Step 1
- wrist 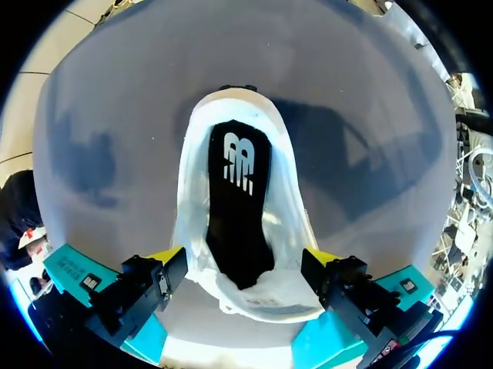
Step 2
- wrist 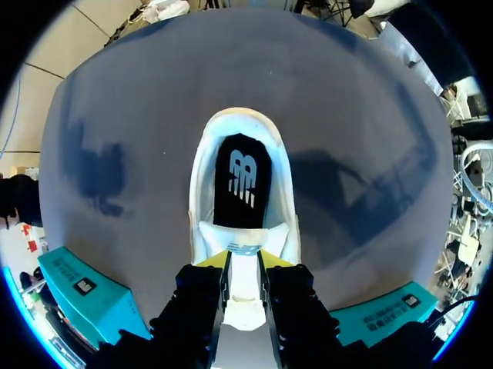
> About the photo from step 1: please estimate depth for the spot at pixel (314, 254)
3.6 inches
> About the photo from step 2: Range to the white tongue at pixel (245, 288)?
5.8 inches
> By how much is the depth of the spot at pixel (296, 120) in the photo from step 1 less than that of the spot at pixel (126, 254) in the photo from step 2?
1.9 inches
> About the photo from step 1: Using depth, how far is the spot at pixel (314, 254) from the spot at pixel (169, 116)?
8.5 inches
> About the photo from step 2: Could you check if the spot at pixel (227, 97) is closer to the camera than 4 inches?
No
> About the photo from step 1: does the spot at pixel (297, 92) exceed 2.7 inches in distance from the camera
Yes
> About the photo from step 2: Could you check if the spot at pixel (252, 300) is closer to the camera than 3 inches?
No
